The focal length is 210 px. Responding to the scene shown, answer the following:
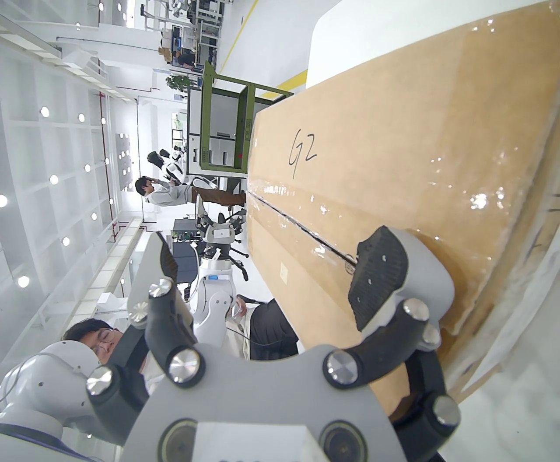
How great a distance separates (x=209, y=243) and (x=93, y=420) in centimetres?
35.5

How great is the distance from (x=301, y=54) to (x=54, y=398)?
2.262 metres

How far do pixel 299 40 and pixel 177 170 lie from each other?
218.4 centimetres

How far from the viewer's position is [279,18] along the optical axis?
2.045 m

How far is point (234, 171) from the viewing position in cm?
165.7

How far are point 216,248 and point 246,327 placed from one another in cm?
64.6

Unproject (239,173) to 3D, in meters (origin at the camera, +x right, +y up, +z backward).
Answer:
(-0.257, 0.424, -1.764)

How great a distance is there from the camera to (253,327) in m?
0.944

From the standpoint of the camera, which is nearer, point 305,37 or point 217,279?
point 217,279

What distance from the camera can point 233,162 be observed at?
1.959 meters

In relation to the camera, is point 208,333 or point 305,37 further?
point 305,37

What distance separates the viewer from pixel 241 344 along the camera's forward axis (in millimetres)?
953

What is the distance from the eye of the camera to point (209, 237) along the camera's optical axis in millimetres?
496

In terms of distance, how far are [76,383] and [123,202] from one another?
7.737 m

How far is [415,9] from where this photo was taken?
0.725 ft

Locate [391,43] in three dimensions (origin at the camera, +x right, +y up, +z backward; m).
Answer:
(0.167, 0.245, -0.259)

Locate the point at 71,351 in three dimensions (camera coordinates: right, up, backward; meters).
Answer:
(-0.312, -0.202, -0.311)

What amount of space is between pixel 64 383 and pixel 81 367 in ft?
0.094

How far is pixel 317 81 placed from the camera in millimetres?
431

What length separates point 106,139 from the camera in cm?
603.8
